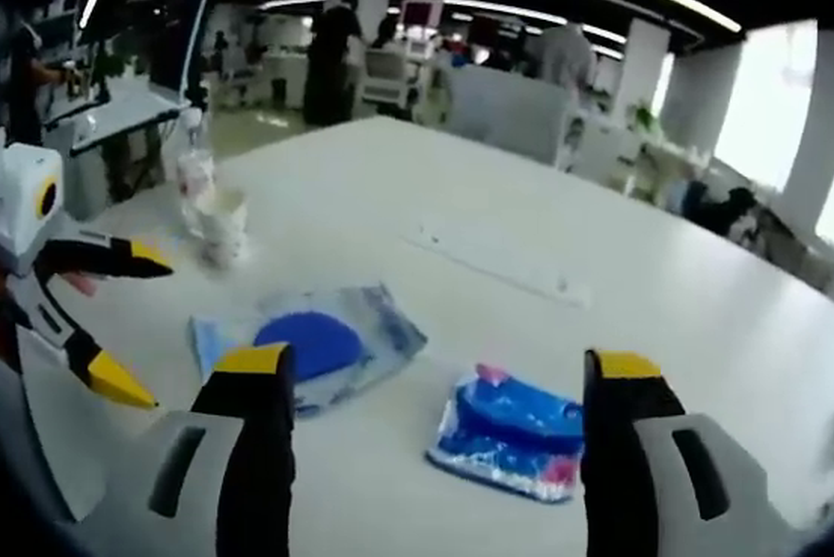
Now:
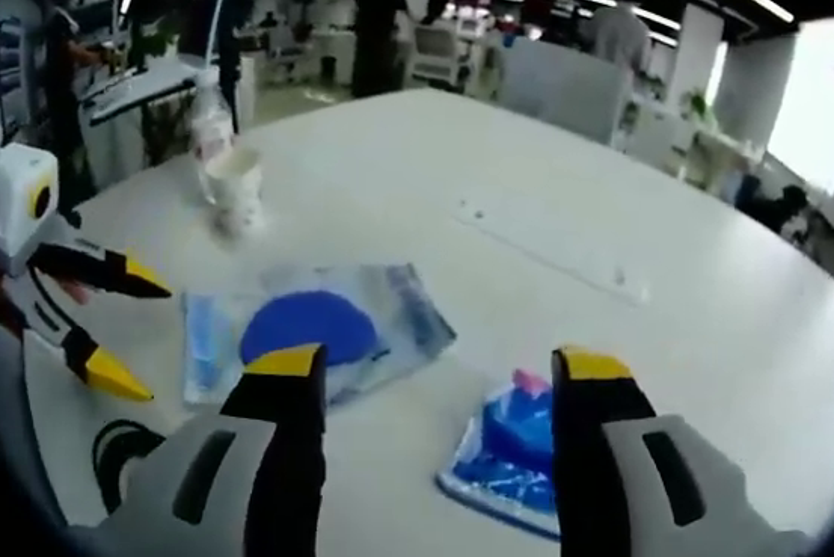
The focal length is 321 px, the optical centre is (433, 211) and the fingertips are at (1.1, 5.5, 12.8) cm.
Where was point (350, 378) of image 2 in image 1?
[346, 380]
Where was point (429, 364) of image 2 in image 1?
[407, 365]
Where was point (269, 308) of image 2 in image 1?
[267, 329]
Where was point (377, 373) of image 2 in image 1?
[366, 376]
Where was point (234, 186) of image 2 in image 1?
[224, 222]
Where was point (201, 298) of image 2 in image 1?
[205, 323]
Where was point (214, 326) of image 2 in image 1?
[223, 348]
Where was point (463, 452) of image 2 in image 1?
[444, 429]
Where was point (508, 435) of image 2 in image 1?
[480, 414]
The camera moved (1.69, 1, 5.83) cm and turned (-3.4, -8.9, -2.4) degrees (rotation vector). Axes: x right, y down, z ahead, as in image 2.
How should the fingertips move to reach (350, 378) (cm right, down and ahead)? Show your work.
Same point in image 1: (346, 380)
Lens distortion: too large to triangulate
Estimated depth ≈ 20.0 cm
Right of the camera ≈ -5.9 cm
Down from the camera ≈ 11.8 cm
From the fingertips = (right, down, depth) - fingertips = (-5.9, 11.8, 20.0) - (1.1, 5.5, 12.8) = (-7.0, 6.3, 7.2) cm
If I closed now, would that point be between the fingertips? no
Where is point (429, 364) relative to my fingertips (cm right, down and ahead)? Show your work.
Same point in image 1: (407, 365)
Lens distortion: too large to triangulate
Estimated depth ≈ 22.8 cm
Right of the camera ≈ -0.3 cm
Down from the camera ≈ 11.8 cm
From the fingertips = (right, down, depth) - fingertips = (-0.3, 11.8, 22.8) - (1.1, 5.5, 12.8) = (-1.4, 6.3, 10.0) cm
If I closed now, would that point be between the fingertips? no
